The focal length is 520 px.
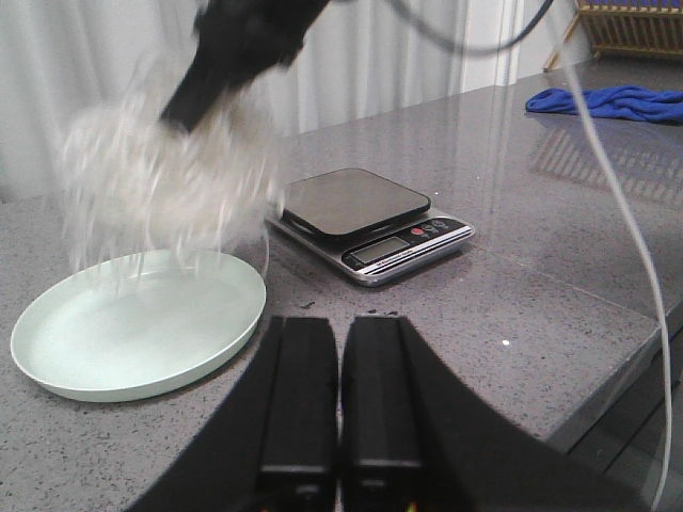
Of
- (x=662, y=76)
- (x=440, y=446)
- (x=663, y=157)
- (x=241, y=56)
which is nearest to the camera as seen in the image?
(x=440, y=446)

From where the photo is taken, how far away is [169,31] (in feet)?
2.513

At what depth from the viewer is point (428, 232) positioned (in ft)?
1.671

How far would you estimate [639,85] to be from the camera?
1142mm

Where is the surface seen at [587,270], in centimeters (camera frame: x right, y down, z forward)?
(22.3, 3.5, 47.9)

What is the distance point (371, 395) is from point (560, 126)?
0.911 metres

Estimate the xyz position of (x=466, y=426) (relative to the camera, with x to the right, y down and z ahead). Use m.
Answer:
(0.017, 0.027, 0.074)

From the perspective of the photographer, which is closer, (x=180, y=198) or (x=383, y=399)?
(x=383, y=399)

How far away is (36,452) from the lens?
317 mm

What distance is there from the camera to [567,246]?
0.521 m

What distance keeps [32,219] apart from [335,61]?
0.549 m

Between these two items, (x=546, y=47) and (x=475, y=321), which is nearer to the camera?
(x=475, y=321)

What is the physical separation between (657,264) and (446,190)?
0.814 ft

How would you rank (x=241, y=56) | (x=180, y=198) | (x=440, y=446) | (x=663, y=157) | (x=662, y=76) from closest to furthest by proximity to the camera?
(x=440, y=446)
(x=241, y=56)
(x=180, y=198)
(x=663, y=157)
(x=662, y=76)

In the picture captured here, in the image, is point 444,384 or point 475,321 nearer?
point 444,384

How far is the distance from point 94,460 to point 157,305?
0.154m

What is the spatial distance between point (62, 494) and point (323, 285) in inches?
9.69

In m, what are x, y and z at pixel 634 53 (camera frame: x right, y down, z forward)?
(0.771, -0.472, 1.393)

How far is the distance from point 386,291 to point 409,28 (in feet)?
2.305

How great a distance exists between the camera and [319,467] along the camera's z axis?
71 millimetres

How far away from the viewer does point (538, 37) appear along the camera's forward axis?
1255 millimetres

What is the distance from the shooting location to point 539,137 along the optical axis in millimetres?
845

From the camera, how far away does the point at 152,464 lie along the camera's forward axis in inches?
12.05
